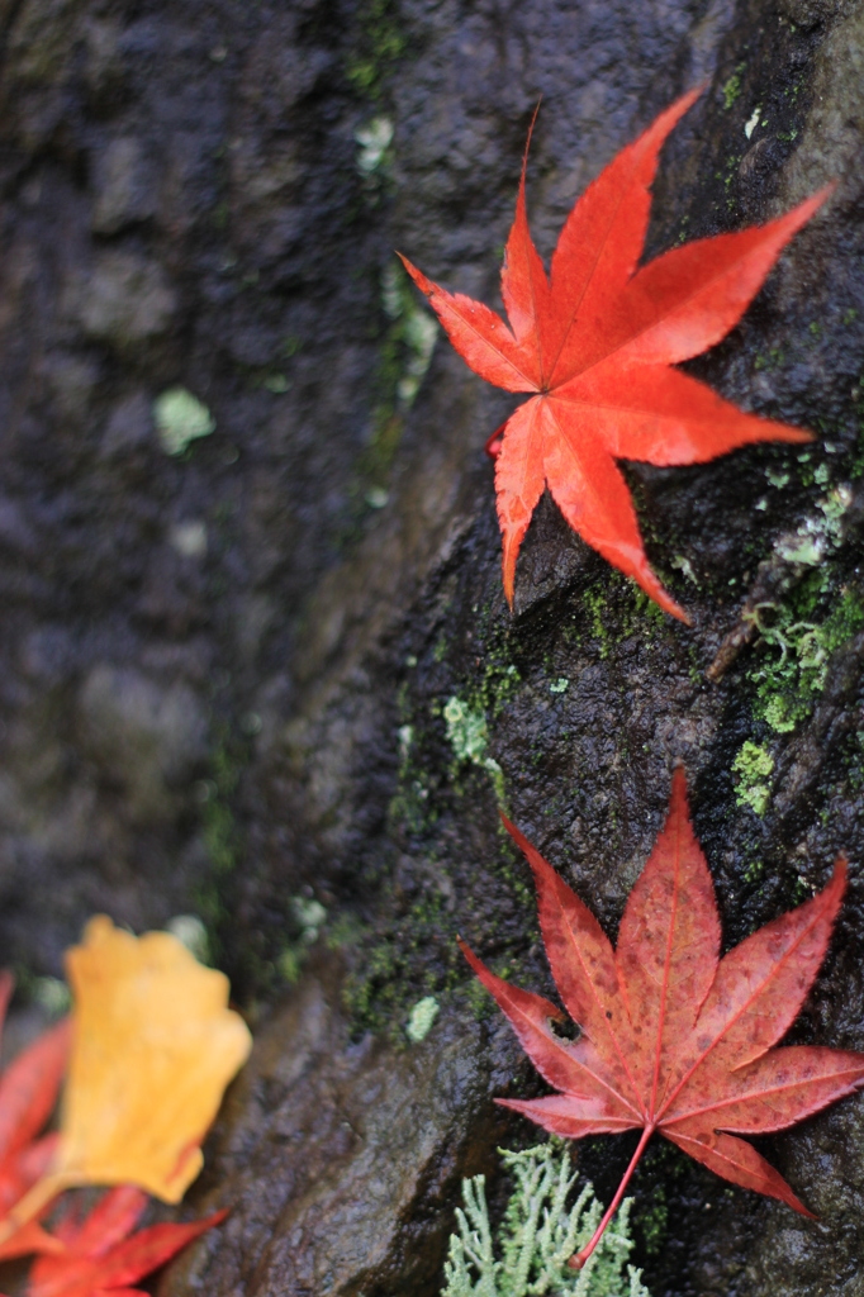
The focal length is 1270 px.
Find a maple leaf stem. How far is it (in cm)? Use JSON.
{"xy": [612, 1205], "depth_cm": 17.2}
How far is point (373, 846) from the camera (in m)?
0.212
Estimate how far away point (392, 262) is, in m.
0.228
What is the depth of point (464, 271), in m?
0.216
